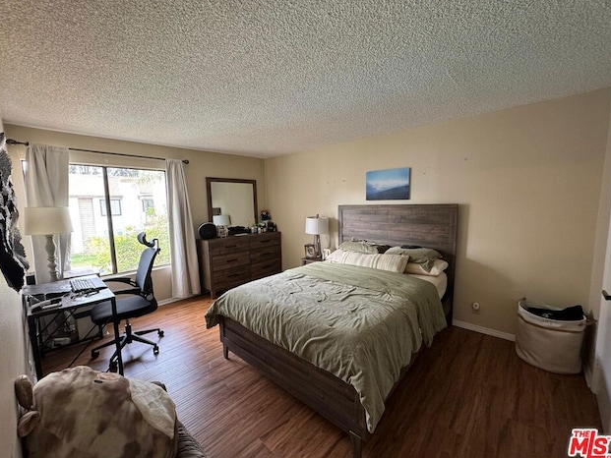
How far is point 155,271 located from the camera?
3.84m

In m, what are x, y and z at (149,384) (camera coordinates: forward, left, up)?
(1.19, 0.73, -0.73)

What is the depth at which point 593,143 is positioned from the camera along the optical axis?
217 centimetres

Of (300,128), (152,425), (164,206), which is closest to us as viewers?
(152,425)

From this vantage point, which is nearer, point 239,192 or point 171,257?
point 171,257

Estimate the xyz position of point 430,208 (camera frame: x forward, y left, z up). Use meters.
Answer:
(3.04, -1.48, 0.24)

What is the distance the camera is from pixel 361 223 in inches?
145

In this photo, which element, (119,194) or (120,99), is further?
(119,194)

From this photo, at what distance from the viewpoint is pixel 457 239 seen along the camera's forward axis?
2918 millimetres

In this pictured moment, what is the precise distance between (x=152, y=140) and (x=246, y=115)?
5.58 ft

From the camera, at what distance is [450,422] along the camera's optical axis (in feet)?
5.61

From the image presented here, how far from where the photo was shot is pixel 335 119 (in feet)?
9.14

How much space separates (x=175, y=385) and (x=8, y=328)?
1298 mm

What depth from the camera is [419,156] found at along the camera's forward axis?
315cm

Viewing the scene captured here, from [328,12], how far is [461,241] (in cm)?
264

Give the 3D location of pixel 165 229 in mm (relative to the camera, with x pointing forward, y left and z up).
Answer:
(3955, 2140, -11)

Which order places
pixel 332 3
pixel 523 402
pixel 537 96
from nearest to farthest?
pixel 332 3, pixel 523 402, pixel 537 96

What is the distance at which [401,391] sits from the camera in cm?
200

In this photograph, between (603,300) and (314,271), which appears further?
(314,271)

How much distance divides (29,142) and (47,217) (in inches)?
43.2

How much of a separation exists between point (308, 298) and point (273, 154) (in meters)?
3.28

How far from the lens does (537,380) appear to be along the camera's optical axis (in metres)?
2.06

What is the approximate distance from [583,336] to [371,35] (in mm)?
2782
